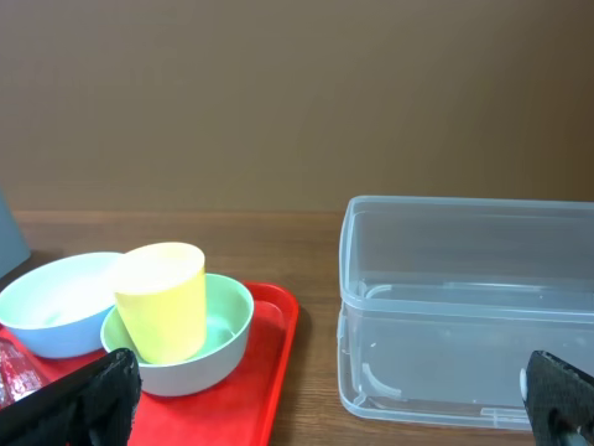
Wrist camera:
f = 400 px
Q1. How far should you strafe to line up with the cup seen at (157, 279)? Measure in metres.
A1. 0.133 m to the left

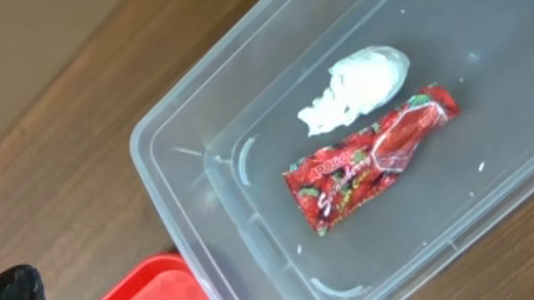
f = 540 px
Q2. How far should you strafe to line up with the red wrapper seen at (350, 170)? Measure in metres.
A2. 0.033 m to the right

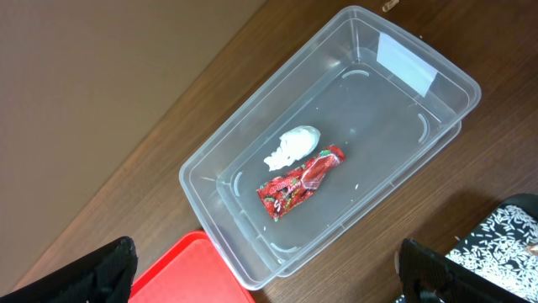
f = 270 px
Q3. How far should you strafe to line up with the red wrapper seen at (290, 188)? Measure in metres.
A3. 0.033 m to the right

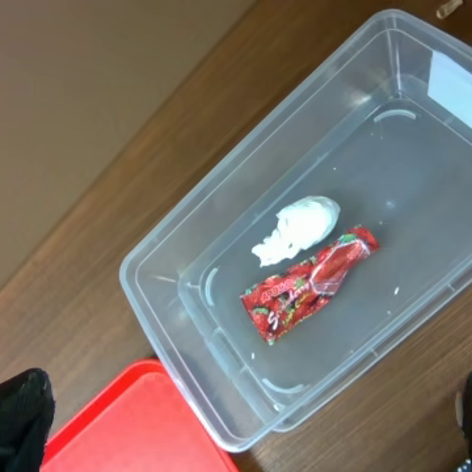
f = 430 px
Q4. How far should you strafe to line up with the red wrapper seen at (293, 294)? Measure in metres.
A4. 0.033 m to the right

